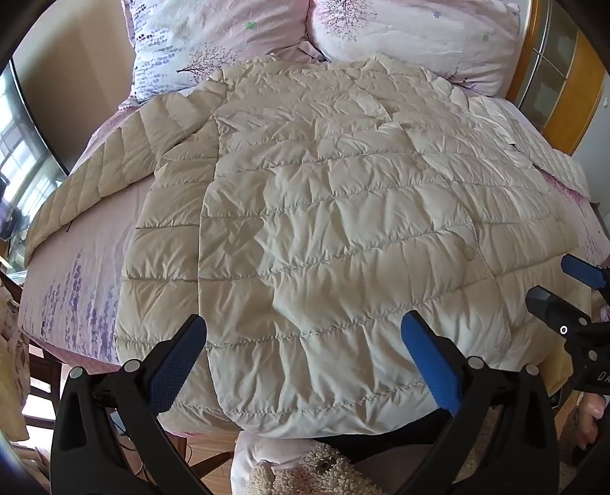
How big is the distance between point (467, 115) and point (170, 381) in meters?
0.474

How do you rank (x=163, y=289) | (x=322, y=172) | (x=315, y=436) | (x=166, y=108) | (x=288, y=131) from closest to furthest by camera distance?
1. (x=315, y=436)
2. (x=163, y=289)
3. (x=322, y=172)
4. (x=288, y=131)
5. (x=166, y=108)

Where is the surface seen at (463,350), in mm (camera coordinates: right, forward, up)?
(98, 110, -63)

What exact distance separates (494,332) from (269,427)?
0.508 feet

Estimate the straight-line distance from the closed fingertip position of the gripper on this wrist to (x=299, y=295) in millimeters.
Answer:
10

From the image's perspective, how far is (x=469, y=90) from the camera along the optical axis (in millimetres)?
398

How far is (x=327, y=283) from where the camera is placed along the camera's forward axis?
0.456 feet

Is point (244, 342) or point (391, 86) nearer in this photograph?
point (244, 342)

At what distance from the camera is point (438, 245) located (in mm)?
140

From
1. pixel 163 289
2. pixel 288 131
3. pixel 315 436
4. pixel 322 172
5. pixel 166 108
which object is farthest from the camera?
pixel 166 108

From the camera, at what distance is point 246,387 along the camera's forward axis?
114mm

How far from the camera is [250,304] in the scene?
0.452 ft

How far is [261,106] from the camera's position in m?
0.257

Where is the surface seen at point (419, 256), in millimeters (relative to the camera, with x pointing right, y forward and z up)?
(75, 139, -5)

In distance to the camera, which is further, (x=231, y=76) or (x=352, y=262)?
(x=231, y=76)

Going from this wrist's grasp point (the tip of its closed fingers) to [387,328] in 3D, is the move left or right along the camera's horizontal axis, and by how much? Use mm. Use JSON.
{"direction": "right", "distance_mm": 48}

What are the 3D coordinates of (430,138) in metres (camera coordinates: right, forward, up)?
(0.133, 0.202, 0.116)

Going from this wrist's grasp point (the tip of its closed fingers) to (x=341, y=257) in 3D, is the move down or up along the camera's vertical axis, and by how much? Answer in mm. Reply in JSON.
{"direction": "up", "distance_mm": 28}

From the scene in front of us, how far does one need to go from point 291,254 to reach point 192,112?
0.254 metres

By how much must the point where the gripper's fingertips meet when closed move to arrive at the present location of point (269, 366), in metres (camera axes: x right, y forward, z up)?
(-0.019, -0.011, -0.032)

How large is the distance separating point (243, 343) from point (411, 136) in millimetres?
239

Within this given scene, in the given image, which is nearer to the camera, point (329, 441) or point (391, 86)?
point (329, 441)

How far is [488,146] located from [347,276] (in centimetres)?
27.5

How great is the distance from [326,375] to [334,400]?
0.017 m

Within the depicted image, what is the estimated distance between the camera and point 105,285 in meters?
0.160

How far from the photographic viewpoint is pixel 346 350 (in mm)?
121

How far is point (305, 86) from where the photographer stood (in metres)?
0.286
